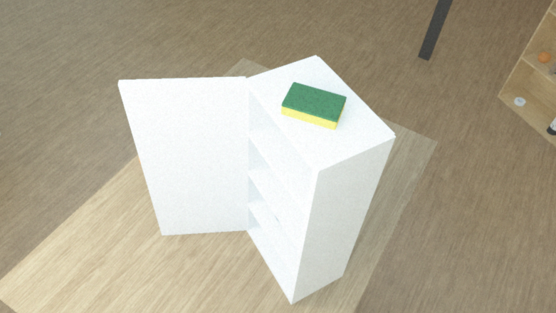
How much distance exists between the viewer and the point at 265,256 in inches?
48.15

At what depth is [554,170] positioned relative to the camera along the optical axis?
2.447 meters

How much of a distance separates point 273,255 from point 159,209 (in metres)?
0.332

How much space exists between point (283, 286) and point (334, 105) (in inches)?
23.20

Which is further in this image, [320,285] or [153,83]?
[320,285]

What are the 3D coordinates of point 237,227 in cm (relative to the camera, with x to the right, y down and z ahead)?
(-11.6, 20.4, 126.7)

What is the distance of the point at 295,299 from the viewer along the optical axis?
1.140 m

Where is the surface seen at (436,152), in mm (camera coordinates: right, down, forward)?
(888, -24, 2484)

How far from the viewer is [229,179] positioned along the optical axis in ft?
3.561

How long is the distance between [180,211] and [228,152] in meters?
0.268

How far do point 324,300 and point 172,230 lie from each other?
1.505ft

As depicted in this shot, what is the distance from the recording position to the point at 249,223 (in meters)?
1.248

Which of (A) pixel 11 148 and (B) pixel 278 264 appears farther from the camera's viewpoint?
(A) pixel 11 148

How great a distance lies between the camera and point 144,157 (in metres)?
0.989

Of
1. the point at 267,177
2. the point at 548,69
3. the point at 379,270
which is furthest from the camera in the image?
the point at 548,69

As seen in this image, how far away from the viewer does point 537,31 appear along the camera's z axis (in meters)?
2.436

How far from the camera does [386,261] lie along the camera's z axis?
80.30 inches
